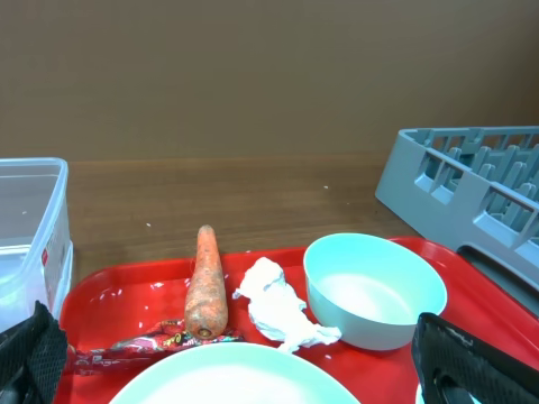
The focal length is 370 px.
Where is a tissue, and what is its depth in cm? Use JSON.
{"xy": [279, 319], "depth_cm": 28.7}
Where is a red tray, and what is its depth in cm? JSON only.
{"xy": [129, 296], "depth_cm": 33.1}
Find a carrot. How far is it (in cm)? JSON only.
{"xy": [207, 308], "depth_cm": 28.4}
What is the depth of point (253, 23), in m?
0.54
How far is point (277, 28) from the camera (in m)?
0.56
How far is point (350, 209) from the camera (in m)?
0.51
